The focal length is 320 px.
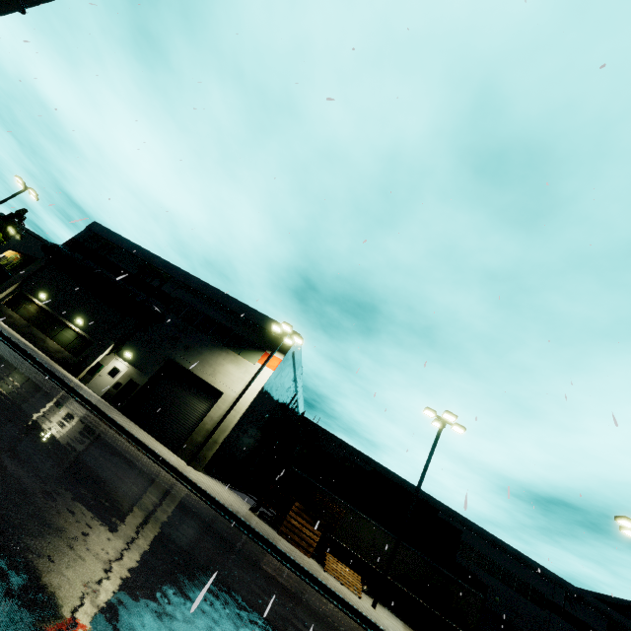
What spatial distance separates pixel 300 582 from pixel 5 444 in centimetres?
971

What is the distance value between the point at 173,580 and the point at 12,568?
2449 mm

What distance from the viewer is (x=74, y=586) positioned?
2.99m

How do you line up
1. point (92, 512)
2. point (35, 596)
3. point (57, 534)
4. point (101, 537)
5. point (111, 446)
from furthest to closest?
point (111, 446) → point (92, 512) → point (101, 537) → point (57, 534) → point (35, 596)

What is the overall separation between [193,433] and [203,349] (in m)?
5.89

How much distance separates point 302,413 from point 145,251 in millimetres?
25628

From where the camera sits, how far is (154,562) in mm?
4574

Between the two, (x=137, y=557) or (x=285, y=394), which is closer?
(x=137, y=557)

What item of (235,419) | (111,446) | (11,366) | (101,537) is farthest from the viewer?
(235,419)

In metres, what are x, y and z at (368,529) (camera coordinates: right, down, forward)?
(3.82, 15.53, 22.84)

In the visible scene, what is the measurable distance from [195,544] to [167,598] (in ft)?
10.2

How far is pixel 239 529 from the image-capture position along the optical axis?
11609mm

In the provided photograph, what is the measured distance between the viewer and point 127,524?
5.21m

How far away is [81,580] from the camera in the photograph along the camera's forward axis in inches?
124

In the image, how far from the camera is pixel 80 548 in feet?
11.9

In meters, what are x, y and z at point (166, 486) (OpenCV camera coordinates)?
(-4.75, 5.44, 10.04)

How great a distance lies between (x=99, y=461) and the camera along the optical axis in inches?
294

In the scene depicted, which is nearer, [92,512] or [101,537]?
[101,537]

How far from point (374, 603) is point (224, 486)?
436 inches

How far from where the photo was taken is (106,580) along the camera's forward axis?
3422mm

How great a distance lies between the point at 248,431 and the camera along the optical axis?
2422 cm

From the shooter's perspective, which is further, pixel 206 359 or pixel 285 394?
pixel 285 394

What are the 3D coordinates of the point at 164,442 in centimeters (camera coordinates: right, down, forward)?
(-952, 797, 1984)
